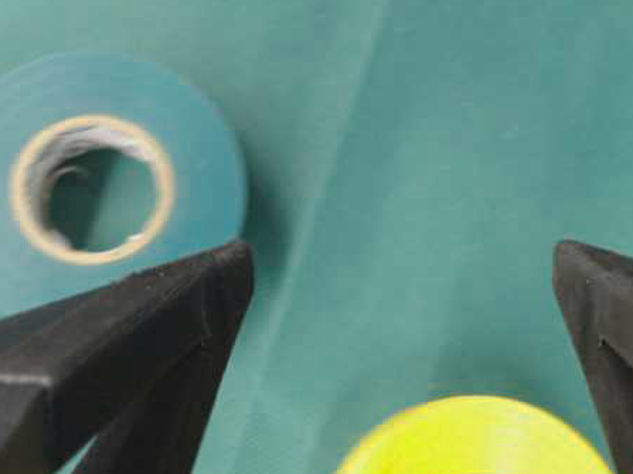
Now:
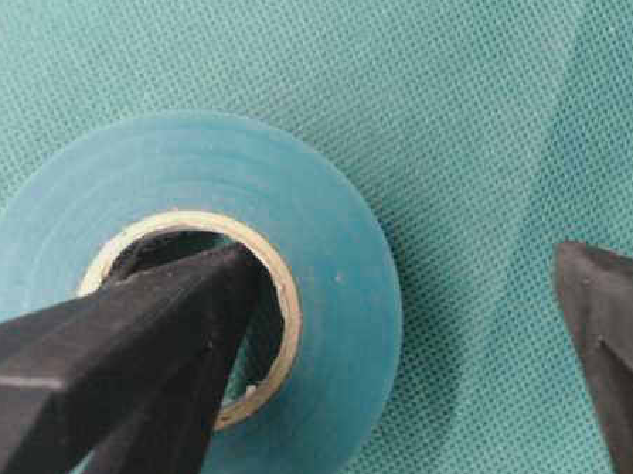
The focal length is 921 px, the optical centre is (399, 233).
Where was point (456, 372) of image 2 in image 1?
[290, 252]
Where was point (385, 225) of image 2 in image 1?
[241, 148]
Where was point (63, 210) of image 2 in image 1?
[5, 111]
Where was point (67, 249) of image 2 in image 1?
[6, 138]
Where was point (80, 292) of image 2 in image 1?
[14, 167]
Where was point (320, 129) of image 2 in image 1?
[196, 80]
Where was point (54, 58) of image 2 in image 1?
[3, 24]
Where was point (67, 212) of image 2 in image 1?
[8, 113]
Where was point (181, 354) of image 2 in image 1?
on the gripper
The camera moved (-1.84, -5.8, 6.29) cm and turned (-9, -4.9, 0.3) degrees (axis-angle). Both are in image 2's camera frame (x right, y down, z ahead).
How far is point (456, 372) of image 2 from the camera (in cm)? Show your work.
Same point in image 1: (290, 252)
Lens distortion: small
Corrected for the turn = (290, 252) rotated by (9, 4.9, -0.3) degrees = (369, 107)
Shift in y = 107 − 372 = -265 px
Pixels from centre = 107 − 233 = -126 px
Depth = (focal length × move down − pixels from centre × move ahead) ÷ shift = (921 × (-5.8) − (-126) × 6.29) ÷ (-265) = (-5341.8 − (-792.54)) ÷ (-265) = -4549.26 ÷ (-265) = 17.2 cm
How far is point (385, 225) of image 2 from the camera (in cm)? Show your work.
Same point in image 1: (241, 148)
Lens distortion: small
Corrected for the turn = (241, 148) rotated by (9, 4.9, -0.3) degrees = (317, 1)
Shift in y = 1 − 225 = -224 px
Pixels from centre = 1 − 233 = -232 px
Depth = (focal length × move down − pixels from centre × move ahead) ÷ shift = (921 × (-5.8) − (-232) × 6.29) ÷ (-224) = (-5341.8 − (-1459.28)) ÷ (-224) = -3882.52 ÷ (-224) = 17.3 cm
